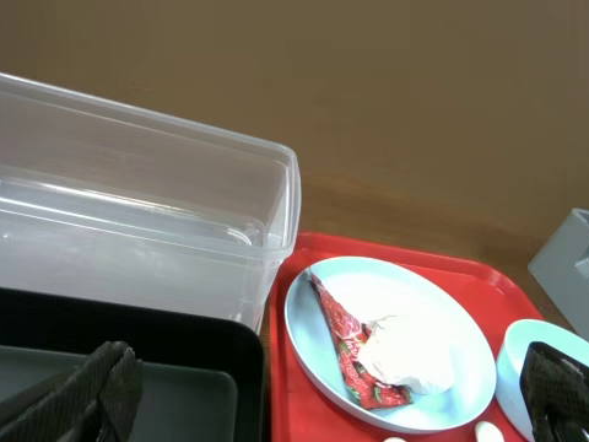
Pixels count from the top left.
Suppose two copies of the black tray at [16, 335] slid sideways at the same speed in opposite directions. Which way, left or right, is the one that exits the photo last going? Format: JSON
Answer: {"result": "right"}
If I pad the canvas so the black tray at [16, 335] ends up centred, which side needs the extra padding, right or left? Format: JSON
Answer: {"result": "left"}
